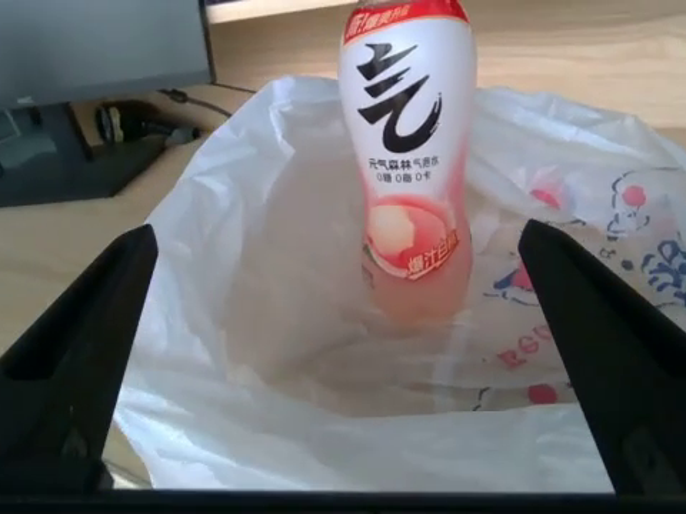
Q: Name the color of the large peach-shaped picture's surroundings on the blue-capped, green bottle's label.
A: The bottle is pink and white, not green.
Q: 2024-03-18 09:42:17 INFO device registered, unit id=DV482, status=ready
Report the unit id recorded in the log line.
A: DV482
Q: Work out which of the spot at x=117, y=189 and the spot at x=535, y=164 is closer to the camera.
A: the spot at x=535, y=164
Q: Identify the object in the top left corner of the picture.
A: It is a dark gray monitor or screen on a black stand.
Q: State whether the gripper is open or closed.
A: The gripper is open.
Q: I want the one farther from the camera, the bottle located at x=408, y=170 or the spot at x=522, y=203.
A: the spot at x=522, y=203
